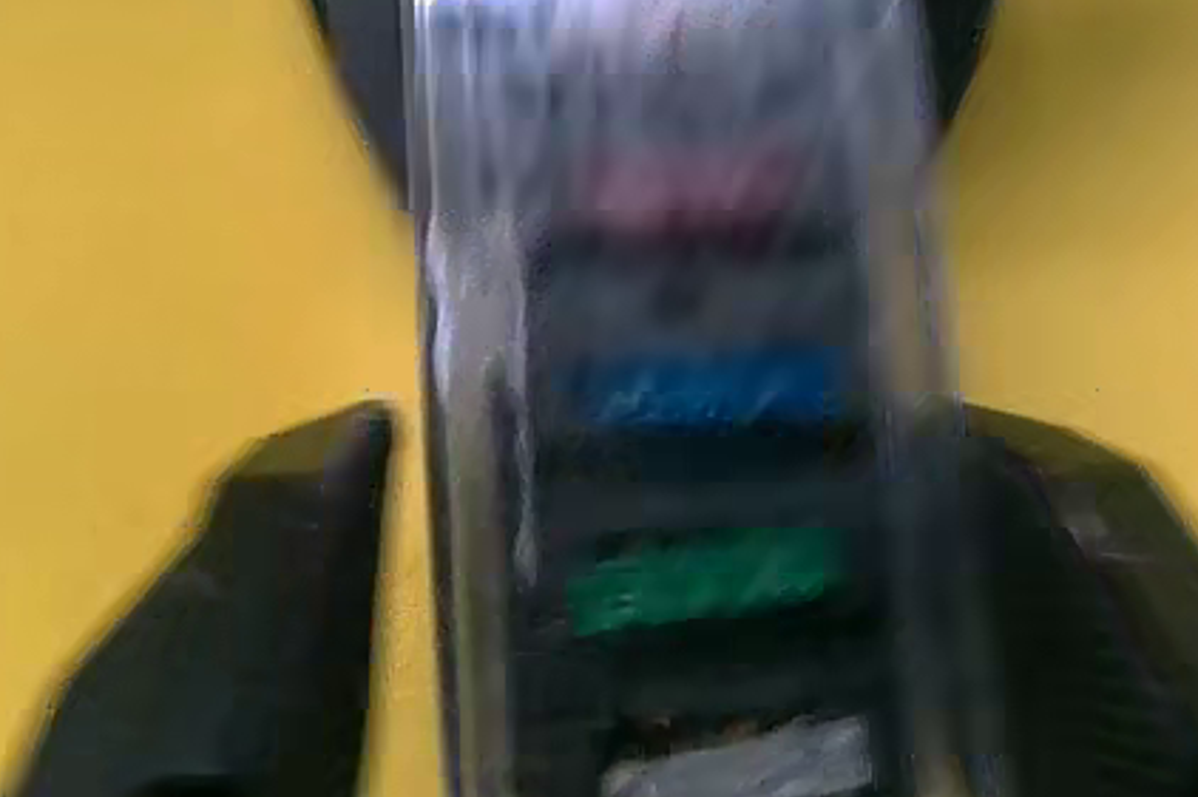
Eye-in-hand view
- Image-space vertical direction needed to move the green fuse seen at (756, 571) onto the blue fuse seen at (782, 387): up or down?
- Up
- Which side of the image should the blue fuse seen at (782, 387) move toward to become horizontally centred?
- Left
